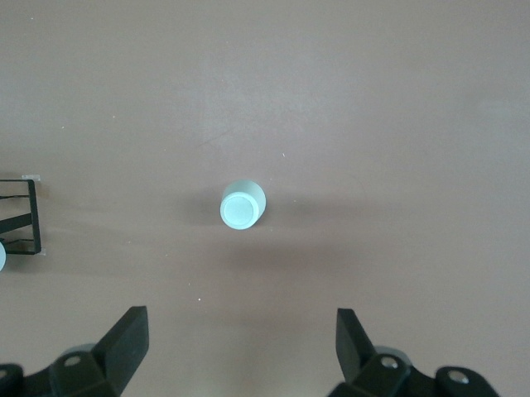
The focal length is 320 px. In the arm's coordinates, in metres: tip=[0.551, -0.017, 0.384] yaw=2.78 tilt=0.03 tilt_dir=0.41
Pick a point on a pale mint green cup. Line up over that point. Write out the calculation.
Pale mint green cup: at (242, 207)
Spot straight below the gripper: (261, 209)
Offset right in the image ≈ -0.028 m
Offset up in the image ≈ 0.009 m
Image right, in the arm's axes = (cos(yaw), sin(yaw)) = (cos(2.78), sin(2.78)) = (-0.935, 0.354)
Image up, in the arm's axes = (-sin(yaw), cos(yaw)) = (-0.354, -0.935)
Move = offset right * image right + offset up * image up = -0.028 * (-0.935, 0.354) + 0.009 * (-0.354, -0.935) = (0.023, -0.018) m
New position = tip + move = (0.551, -0.017) + (0.023, -0.018) = (0.574, -0.035) m
Distance to move = sqrt(0.023^2 + (-0.018)^2) = 0.029 m
Lined up before the move (within 0.02 m)? 0.029 >= 0.02, so no
